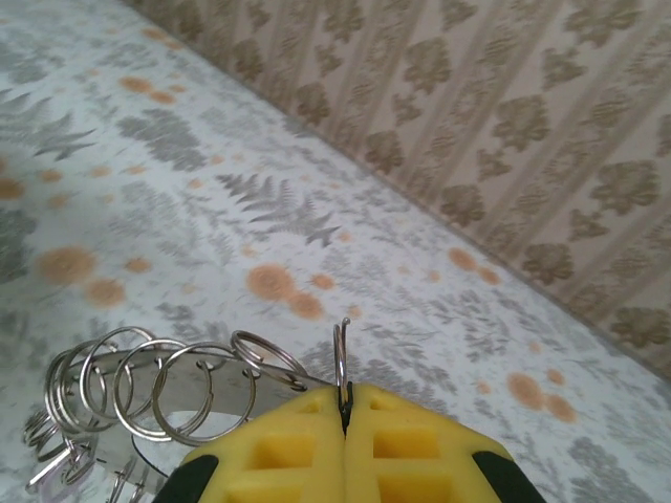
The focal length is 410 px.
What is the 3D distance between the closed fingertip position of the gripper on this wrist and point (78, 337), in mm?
286

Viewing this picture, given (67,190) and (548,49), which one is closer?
(67,190)

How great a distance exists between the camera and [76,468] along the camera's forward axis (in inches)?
9.55

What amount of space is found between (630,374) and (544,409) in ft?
0.56

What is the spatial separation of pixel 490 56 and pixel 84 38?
0.57 m

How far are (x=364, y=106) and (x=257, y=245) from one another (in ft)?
0.98

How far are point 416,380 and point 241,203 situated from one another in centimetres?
26.5

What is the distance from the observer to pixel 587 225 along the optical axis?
51.6 centimetres

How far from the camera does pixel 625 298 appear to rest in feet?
1.74

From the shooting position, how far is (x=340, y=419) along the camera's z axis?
74mm

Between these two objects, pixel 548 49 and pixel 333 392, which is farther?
pixel 548 49

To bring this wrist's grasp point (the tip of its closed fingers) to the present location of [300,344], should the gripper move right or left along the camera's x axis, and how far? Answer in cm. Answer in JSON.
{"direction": "left", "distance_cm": 3.5}

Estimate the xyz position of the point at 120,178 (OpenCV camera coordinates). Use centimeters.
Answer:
(-22.8, -7.6, 42.5)

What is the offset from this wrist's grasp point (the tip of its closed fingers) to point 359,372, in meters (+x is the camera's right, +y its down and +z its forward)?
(0.017, 0.072, 0.271)

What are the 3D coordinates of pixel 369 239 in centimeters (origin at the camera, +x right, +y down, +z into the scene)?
(3.8, -1.4, 49.9)

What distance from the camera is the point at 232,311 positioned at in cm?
36.3

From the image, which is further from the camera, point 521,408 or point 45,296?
point 521,408

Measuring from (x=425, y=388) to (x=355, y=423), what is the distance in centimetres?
32.9

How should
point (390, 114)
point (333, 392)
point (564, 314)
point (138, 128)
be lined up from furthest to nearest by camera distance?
point (390, 114), point (564, 314), point (138, 128), point (333, 392)

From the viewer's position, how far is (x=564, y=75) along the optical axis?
18.10 inches

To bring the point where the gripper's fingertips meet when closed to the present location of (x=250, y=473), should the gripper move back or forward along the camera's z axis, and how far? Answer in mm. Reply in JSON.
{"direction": "back", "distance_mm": 34}

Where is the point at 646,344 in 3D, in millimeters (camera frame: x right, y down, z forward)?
(412, 125, 542)

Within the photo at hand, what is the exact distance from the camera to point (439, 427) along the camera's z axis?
7.0 cm

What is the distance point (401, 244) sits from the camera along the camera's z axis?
51.4cm

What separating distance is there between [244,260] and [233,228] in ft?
0.14

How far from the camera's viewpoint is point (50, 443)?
9.86 inches

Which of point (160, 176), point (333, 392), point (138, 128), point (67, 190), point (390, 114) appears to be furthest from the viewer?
point (390, 114)
